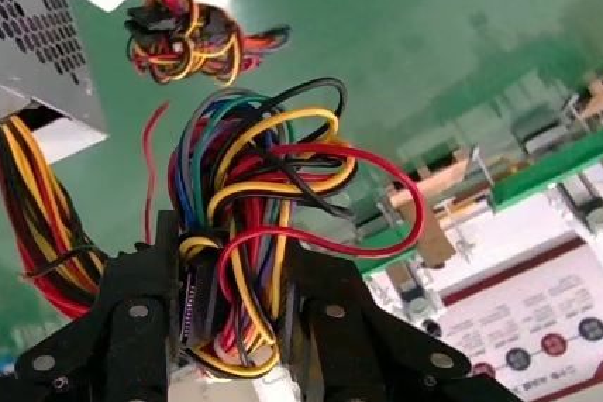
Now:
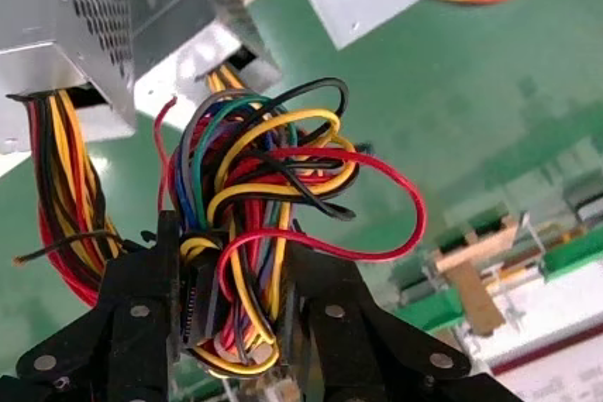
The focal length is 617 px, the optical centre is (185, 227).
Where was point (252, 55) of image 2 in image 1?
out of view
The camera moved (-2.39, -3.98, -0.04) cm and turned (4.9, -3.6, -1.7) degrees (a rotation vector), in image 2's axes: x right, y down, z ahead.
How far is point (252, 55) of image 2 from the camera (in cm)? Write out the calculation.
Same point in image 1: out of view, so can't triangulate
Depth by eye ≈ 31.0 cm
